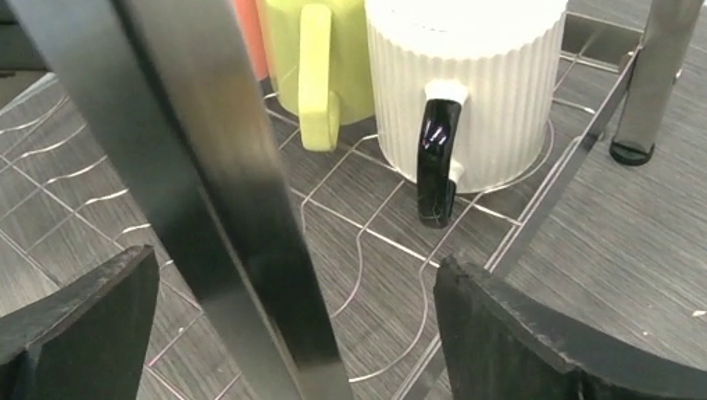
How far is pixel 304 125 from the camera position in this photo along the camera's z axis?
0.298m

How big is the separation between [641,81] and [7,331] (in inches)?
12.36

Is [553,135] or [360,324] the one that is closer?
[360,324]

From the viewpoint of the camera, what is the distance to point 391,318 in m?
0.321

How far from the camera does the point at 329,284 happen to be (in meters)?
0.340

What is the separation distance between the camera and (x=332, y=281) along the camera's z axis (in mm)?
341

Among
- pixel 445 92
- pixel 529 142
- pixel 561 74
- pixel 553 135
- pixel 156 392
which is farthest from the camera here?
pixel 561 74

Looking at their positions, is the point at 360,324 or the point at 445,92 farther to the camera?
the point at 360,324

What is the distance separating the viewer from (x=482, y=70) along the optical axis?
0.792 ft

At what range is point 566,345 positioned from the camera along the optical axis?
9.0 cm

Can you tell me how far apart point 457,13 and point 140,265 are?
0.167 meters

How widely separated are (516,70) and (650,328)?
0.148 meters

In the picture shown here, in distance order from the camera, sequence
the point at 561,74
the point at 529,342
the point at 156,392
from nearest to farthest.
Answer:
1. the point at 529,342
2. the point at 156,392
3. the point at 561,74

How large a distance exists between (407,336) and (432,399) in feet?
0.113

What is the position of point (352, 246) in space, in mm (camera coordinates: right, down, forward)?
(-2, 27, 353)

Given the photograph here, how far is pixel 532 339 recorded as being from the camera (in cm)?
9.2

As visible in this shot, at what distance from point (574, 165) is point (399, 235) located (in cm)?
10.7

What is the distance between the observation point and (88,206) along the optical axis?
40.2cm

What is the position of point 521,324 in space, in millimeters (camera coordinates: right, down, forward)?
(27, 20, 99)

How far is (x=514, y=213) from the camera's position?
0.351 metres

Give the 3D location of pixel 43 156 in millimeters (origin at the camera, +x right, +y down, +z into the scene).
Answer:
(-237, -33, 440)

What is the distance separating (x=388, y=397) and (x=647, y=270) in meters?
0.148
